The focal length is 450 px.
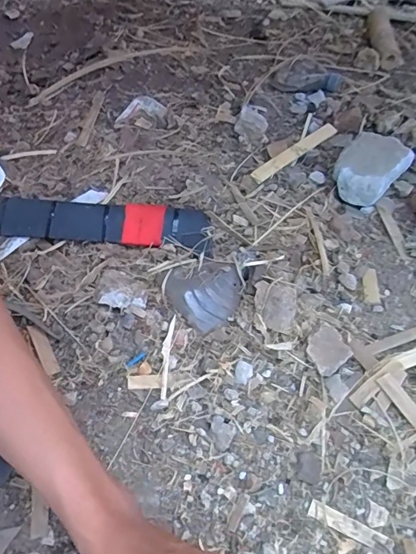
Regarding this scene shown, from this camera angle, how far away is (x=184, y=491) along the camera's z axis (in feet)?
1.29

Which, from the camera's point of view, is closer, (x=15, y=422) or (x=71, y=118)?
(x=15, y=422)

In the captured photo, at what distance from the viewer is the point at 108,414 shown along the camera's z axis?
1.449ft

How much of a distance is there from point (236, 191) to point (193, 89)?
28.5cm

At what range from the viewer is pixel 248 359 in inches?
18.47

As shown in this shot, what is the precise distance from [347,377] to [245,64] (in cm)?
67.5

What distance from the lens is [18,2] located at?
1.07 metres

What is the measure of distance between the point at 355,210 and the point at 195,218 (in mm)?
232

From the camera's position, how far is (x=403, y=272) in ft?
1.84

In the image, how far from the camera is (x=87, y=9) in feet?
3.42

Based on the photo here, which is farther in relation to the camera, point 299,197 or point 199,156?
point 199,156

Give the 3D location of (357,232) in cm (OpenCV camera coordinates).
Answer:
(19.8, -5.9, 60.4)

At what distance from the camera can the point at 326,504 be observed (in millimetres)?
387

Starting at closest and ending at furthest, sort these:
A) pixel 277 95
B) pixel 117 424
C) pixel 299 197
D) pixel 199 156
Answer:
1. pixel 117 424
2. pixel 299 197
3. pixel 199 156
4. pixel 277 95

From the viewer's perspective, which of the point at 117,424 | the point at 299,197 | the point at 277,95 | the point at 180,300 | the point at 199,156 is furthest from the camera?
the point at 277,95

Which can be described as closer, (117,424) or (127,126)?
(117,424)

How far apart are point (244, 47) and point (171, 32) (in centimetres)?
16.5

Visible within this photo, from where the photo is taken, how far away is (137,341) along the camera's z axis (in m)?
0.48

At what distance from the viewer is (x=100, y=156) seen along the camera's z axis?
2.343 ft

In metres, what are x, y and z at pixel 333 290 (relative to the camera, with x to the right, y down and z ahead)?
(0.147, 0.016, 0.531)

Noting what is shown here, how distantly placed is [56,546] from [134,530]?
0.10m

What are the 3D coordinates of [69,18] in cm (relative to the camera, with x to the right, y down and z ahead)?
(-31.6, -58.9, 102.8)

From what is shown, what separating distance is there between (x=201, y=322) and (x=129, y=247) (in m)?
0.14
